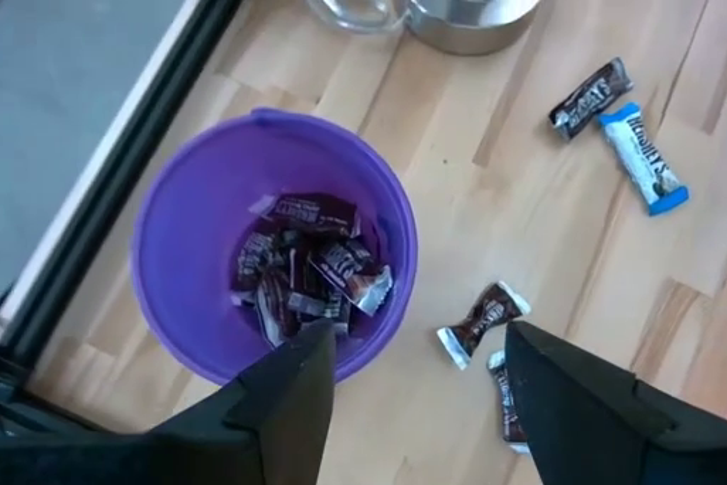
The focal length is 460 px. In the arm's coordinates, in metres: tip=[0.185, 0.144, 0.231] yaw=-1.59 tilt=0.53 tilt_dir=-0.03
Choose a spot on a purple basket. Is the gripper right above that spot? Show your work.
Purple basket: at (271, 241)
Spot straight below the gripper: (393, 343)
Offset right in the picture ≈ -0.087 m
Offset up in the picture ≈ 0.070 m
Picture right, in the arm's axes = (cos(yaw), sin(yaw)) = (cos(-1.59), sin(-1.59)) = (-0.019, -1.000)
Picture up, in the arm's axes = (-sin(yaw), cos(yaw)) = (1.000, -0.019)
Move = offset right × picture right + offset up × picture up = -0.087 × (-0.019, -1.000) + 0.070 × (1.000, -0.019) = (0.072, 0.086) m
Target = tip + move = (0.185, 0.144) + (0.072, 0.086) = (0.257, 0.230) m
Length of the move = √(0.072² + 0.086²) = 0.112 m
Lined up (within 0.02 m)? 0.112 ≥ 0.02, so no
